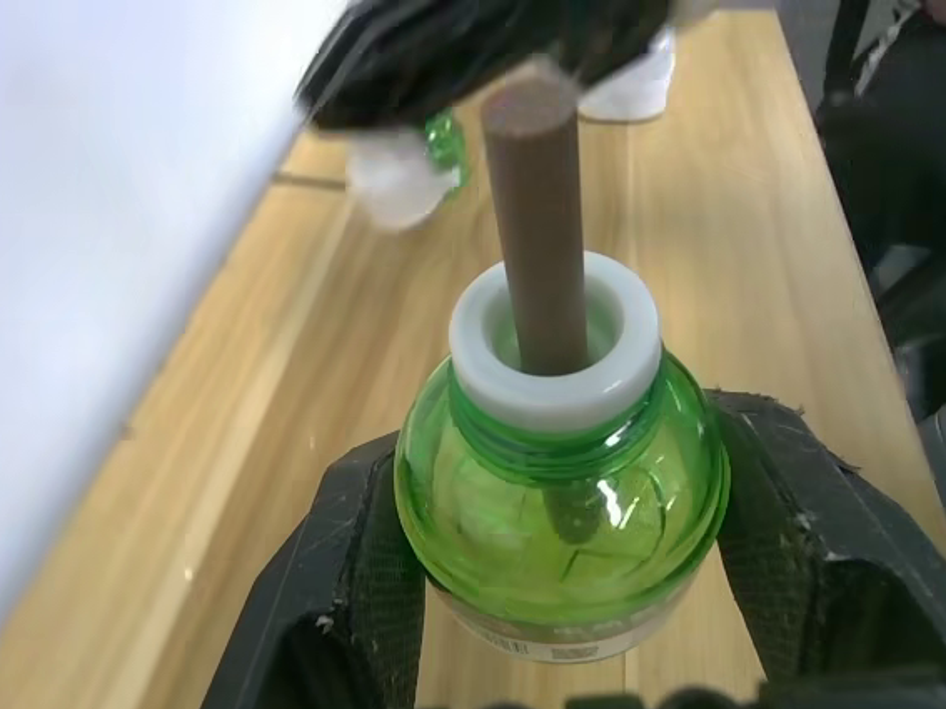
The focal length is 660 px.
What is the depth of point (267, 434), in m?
0.266
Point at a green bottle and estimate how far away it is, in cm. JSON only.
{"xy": [563, 501], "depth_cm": 7.5}
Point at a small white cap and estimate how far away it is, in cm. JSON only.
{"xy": [563, 404], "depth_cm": 6.7}
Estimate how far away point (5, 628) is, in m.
0.217
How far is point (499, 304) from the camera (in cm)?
7.6
